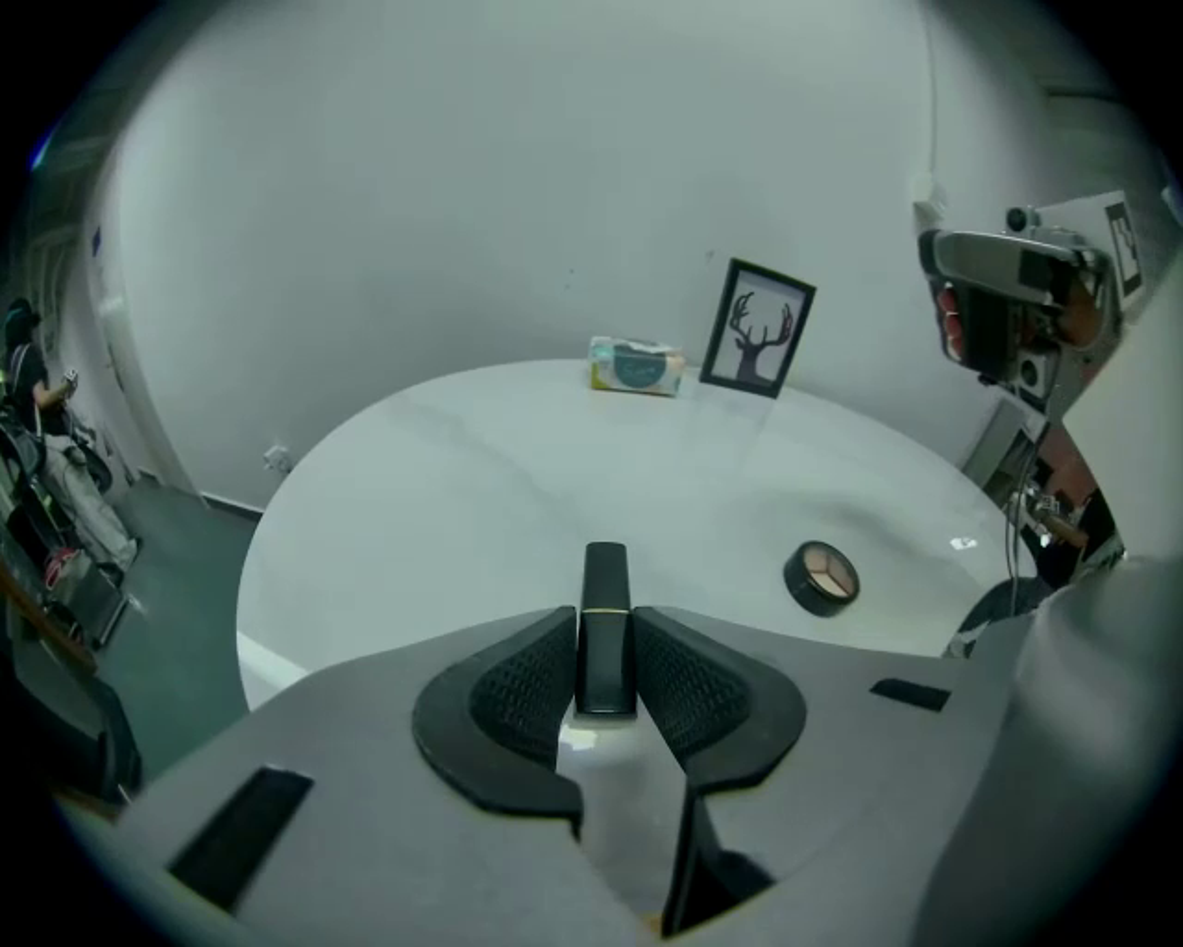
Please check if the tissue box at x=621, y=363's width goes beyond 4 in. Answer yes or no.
no
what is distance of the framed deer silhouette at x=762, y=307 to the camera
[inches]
Close to 14.4 in.
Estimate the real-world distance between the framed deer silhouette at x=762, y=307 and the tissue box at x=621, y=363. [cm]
Somewhere around 26.5 cm.
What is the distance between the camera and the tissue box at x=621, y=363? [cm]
Approximately 33.6 cm.
